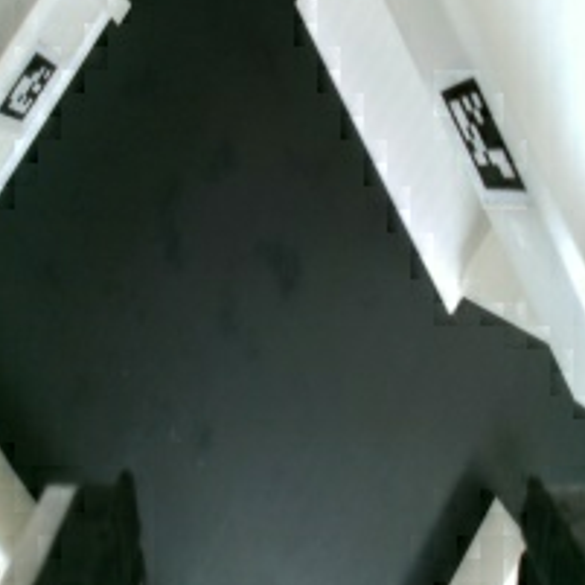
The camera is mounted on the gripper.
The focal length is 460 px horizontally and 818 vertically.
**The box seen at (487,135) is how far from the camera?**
It's roughly 4.3 in from the lens.

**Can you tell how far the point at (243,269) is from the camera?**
The camera is 8.7 in from the point at (243,269).

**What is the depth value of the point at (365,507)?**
Approximately 9.2 in.

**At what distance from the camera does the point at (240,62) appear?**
The point at (240,62) sits about 8.5 in away.

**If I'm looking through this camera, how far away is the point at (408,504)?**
9.3 in, roughly.

